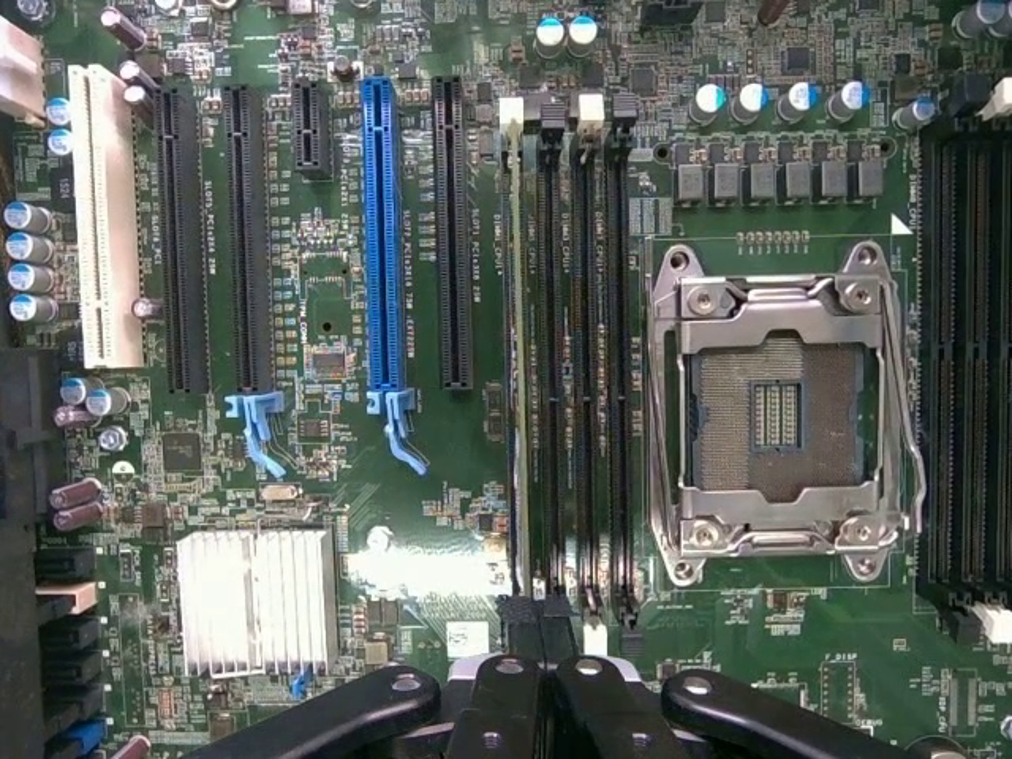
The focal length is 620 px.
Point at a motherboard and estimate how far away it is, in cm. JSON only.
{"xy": [427, 315], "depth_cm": 19.0}
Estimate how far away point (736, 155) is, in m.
0.186
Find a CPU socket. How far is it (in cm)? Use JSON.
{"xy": [781, 430], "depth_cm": 18.7}
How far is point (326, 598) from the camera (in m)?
0.188
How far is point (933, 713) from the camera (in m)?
0.193
